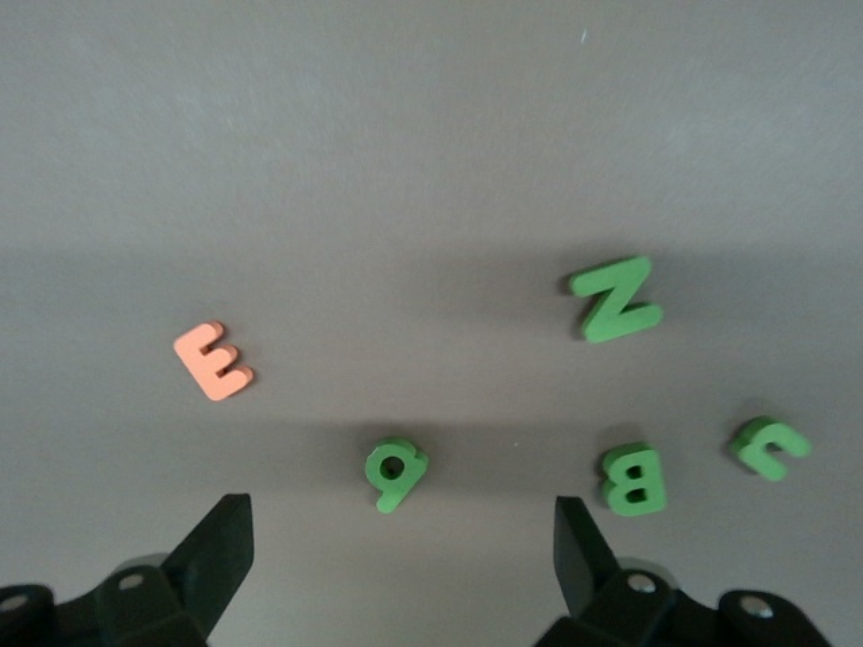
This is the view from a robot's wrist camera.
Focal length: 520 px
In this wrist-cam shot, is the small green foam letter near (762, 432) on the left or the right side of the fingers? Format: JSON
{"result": "right"}

